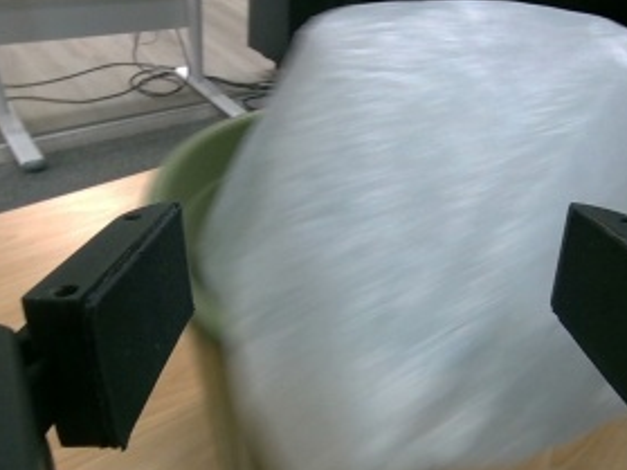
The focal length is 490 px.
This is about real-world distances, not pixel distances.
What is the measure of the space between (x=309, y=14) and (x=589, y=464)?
175.4 cm

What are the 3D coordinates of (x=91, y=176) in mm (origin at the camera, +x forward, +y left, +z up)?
(1611, 708, 186)

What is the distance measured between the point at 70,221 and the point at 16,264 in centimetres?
6.8

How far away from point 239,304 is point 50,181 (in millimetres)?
1606

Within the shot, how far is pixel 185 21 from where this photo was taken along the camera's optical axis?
2.007m

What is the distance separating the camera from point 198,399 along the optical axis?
0.365 meters

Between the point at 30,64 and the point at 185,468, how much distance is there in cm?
229.0

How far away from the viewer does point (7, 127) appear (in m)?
1.676

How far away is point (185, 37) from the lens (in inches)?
86.97

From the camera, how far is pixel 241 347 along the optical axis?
169 millimetres

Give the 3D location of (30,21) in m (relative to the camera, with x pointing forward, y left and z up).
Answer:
(1.677, 0.929, 0.703)

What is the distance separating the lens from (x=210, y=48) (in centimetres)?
255.4

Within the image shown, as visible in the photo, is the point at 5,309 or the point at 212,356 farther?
the point at 5,309

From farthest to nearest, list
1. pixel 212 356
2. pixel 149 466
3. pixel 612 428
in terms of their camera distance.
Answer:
pixel 612 428 → pixel 149 466 → pixel 212 356

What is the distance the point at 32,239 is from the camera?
1.559 feet

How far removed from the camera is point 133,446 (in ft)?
1.096

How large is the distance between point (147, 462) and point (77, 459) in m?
0.044

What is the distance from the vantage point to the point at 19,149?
1.598 meters

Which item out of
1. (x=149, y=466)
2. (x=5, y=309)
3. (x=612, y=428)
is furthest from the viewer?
(x=5, y=309)

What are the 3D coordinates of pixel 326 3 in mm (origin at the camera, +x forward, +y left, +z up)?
(1737, -51, 818)

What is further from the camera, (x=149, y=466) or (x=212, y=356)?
(x=149, y=466)

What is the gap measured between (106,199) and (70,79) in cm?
183.2

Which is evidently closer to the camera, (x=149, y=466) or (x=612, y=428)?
(x=149, y=466)
